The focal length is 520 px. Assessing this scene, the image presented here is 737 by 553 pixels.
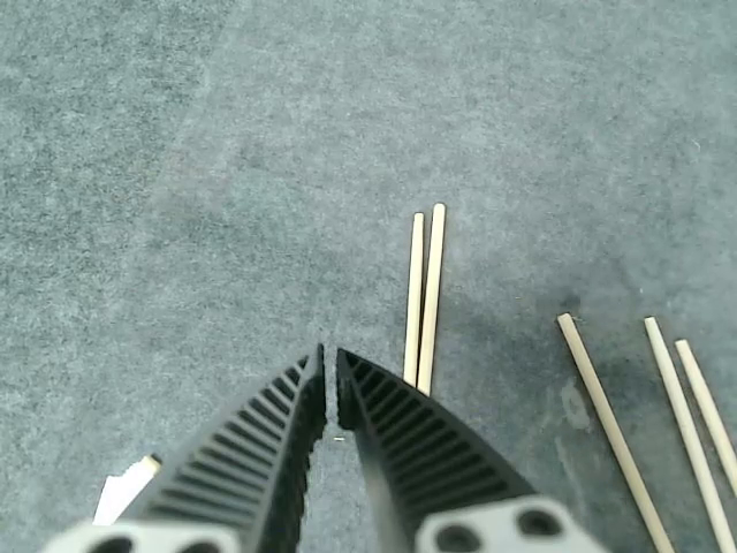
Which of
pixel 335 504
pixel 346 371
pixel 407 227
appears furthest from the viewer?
pixel 407 227

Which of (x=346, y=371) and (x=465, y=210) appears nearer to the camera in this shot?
(x=346, y=371)

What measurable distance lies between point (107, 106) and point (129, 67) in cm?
2.3

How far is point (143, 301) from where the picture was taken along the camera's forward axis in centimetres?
23.7

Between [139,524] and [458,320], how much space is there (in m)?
0.174

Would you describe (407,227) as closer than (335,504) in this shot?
No

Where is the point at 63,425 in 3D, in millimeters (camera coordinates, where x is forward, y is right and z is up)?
(226, -131, -64)

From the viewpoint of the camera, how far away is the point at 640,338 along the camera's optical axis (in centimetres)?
22.9

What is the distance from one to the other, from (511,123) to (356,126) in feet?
0.247

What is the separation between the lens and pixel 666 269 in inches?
9.28

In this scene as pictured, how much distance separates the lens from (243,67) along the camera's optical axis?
0.262 meters

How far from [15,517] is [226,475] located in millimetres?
193

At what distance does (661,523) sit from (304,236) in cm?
19.4

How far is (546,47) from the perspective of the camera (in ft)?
0.858

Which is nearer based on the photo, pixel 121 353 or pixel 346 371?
pixel 346 371

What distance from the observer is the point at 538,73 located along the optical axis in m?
0.258

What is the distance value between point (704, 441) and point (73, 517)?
10.51 inches

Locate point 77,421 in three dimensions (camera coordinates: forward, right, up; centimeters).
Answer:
(22.6, -12.5, -6.2)

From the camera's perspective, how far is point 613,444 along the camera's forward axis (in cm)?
21.9

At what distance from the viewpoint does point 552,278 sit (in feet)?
0.774

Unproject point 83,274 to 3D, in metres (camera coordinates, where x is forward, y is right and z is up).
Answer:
(0.241, -0.130, 0.002)

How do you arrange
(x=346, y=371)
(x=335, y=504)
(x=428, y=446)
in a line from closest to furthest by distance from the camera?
(x=428, y=446) → (x=346, y=371) → (x=335, y=504)

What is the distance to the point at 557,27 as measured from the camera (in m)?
0.264
